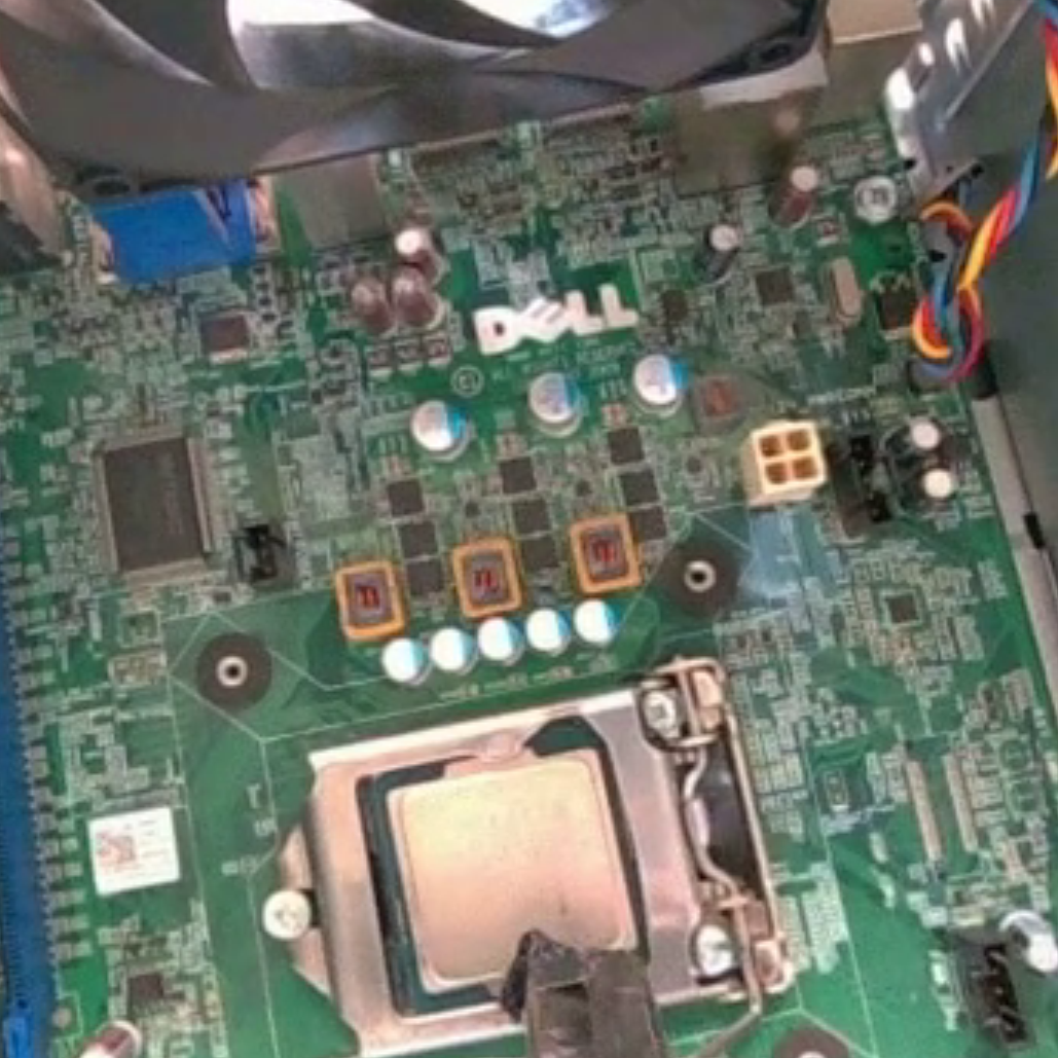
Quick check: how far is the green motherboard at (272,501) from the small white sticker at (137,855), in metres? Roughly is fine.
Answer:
0.06 m
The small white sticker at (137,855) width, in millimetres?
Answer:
13 mm
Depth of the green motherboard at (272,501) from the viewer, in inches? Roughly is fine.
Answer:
8 in
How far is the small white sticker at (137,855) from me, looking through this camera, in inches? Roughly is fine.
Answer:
7 in
